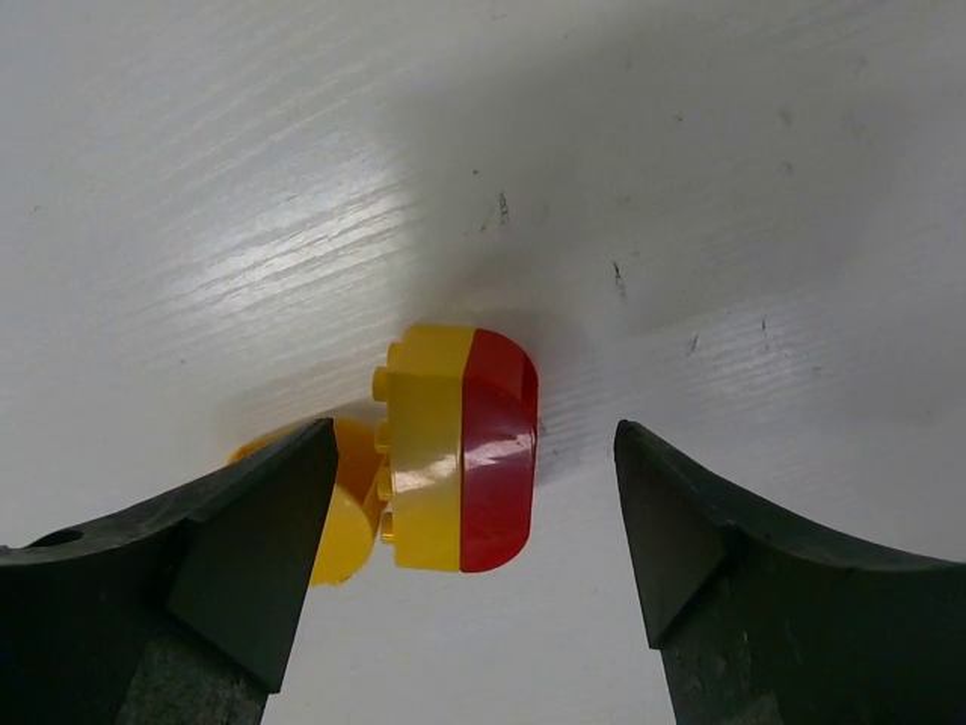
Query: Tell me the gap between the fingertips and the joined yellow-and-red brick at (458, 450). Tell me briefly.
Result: The fingertips are 0.6 cm from the joined yellow-and-red brick at (458, 450).
